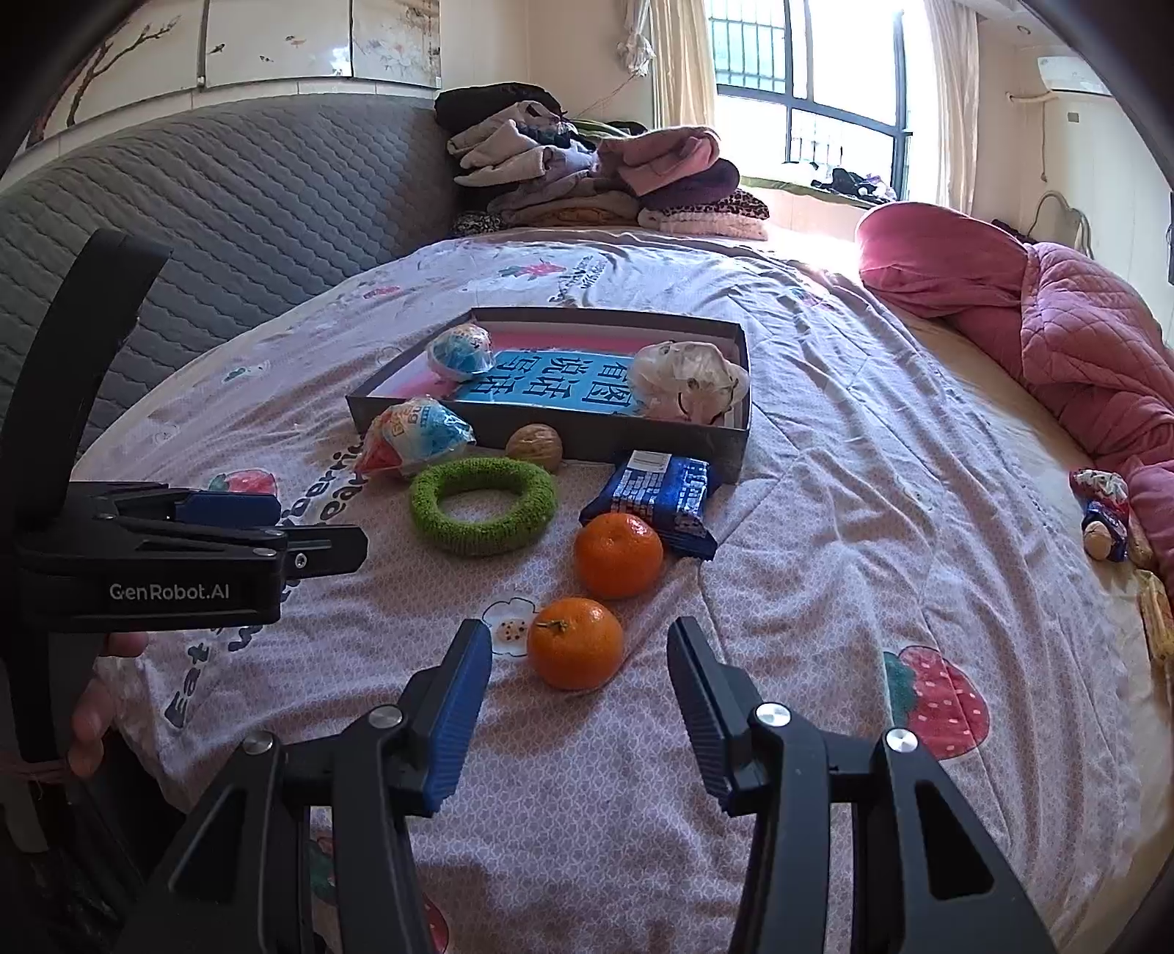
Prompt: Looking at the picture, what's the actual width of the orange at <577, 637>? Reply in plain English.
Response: About 0.037 metres.

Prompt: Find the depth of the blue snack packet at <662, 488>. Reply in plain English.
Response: 0.227 metres.

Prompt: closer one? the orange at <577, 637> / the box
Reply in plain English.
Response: The orange.

